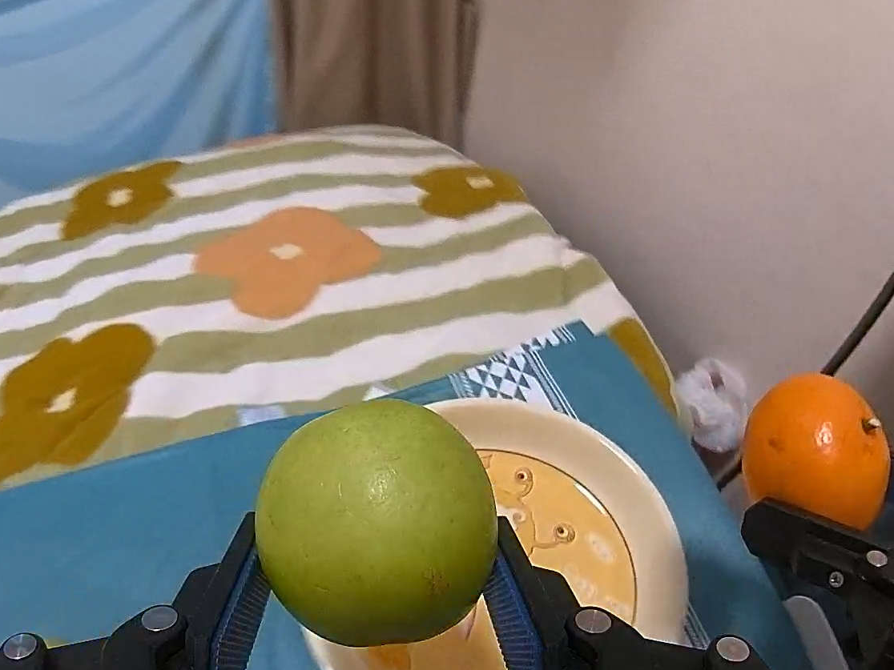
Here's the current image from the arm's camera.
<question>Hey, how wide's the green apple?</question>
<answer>Just about 4.7 cm.</answer>
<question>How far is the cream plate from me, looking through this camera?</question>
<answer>24.1 cm or so.</answer>
